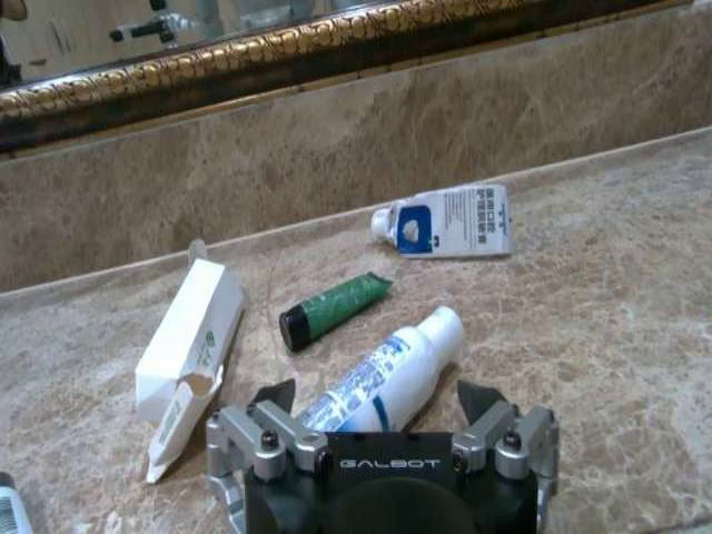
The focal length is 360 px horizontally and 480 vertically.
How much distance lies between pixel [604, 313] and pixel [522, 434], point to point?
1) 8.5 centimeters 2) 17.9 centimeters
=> 2
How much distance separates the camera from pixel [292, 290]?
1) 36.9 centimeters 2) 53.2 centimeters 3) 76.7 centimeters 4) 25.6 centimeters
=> 1
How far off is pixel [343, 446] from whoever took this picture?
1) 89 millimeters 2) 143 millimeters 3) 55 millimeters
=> 2
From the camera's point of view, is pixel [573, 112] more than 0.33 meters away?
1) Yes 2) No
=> 1
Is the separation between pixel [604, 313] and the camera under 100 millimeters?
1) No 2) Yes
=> 1
